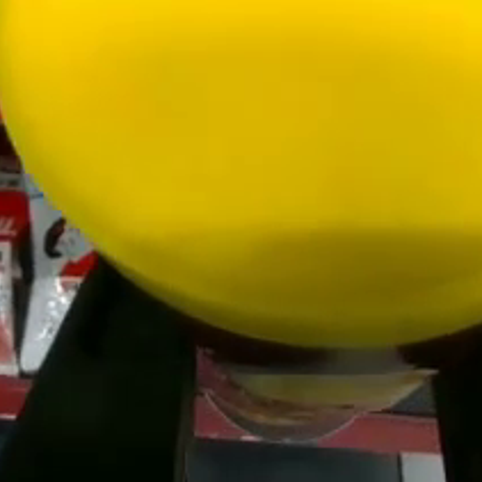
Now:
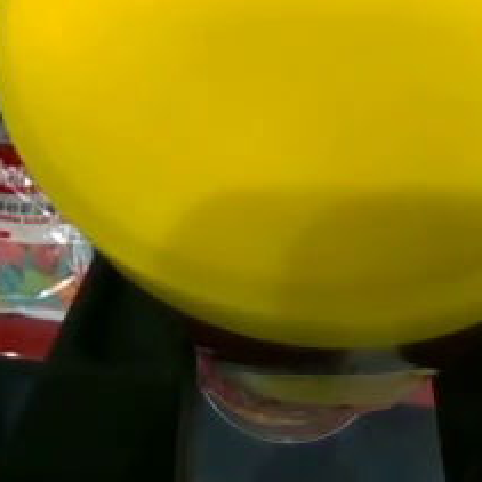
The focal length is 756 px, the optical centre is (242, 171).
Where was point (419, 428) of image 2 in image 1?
[338, 472]
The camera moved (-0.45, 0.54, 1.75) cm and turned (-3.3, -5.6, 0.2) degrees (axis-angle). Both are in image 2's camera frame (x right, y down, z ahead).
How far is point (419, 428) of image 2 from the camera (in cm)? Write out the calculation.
Match in image 1: (338, 472)
Lens distortion: small
Corrected for the turn = (338, 472) rotated by (3.3, 5.6, -0.2) degrees = (412, 427)
Disparity in x = 412 - 419 = -7 px, too small to triangulate
Estimated depth: about 101.5 cm
